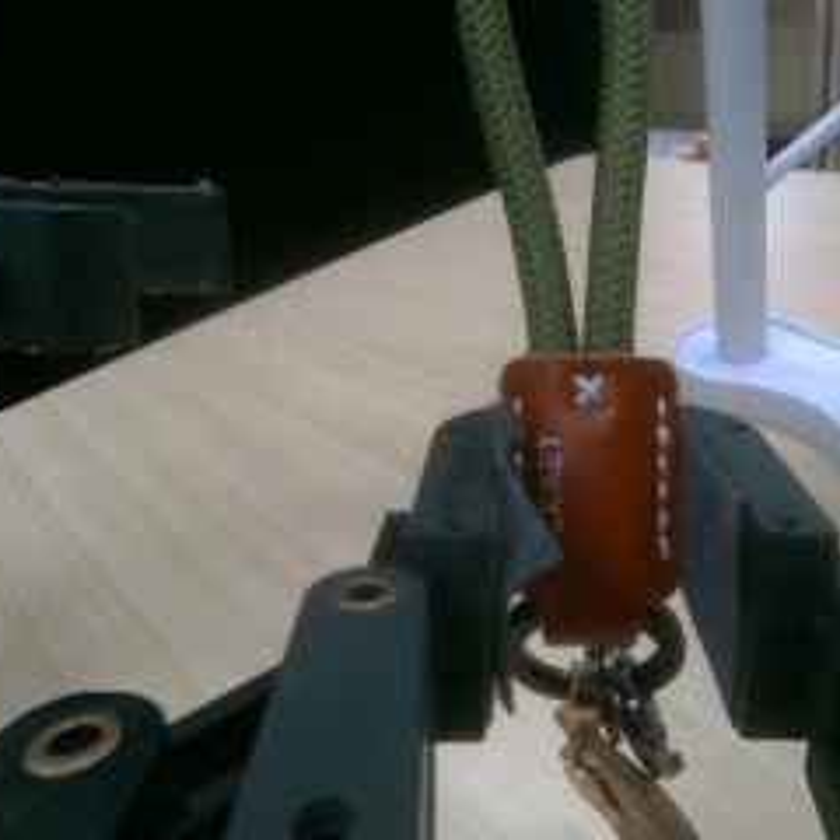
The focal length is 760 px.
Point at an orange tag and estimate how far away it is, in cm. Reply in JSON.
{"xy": [589, 404], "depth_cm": 8.4}
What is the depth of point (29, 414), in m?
0.396
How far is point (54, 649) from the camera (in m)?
0.249
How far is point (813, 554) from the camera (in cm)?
7.0
